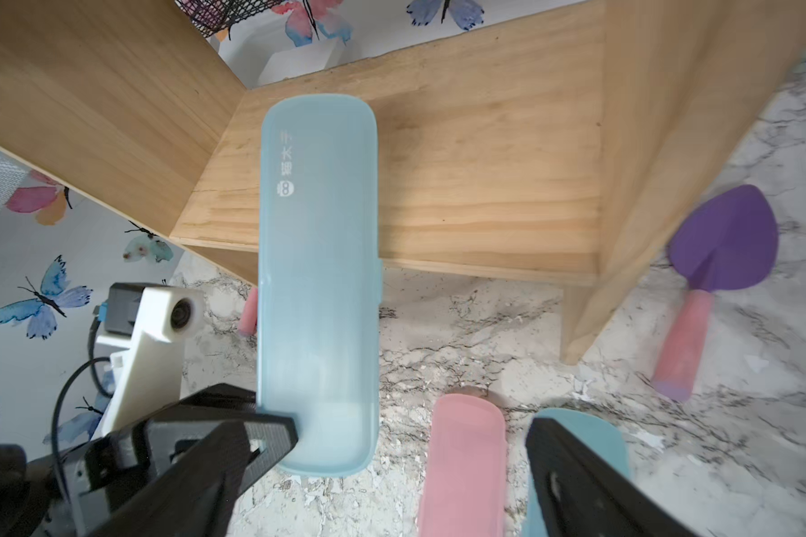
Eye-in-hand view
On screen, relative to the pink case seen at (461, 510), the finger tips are higher.
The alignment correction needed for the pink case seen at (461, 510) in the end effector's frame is 3.2 inches to the right and 9.7 inches down.
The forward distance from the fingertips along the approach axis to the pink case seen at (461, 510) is 4.2 inches.
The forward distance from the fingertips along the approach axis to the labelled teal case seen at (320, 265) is 4.1 inches.
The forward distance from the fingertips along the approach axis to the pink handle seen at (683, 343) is 5.8 inches.
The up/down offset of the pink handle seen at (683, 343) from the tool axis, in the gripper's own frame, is 3.3 inches down.
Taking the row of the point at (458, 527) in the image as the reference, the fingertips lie above it.
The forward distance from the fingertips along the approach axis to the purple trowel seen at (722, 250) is 8.4 inches.
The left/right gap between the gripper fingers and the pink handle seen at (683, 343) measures 10.4 inches to the right.
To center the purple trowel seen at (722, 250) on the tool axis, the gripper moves 13.3 inches to the right and 1.2 inches down.
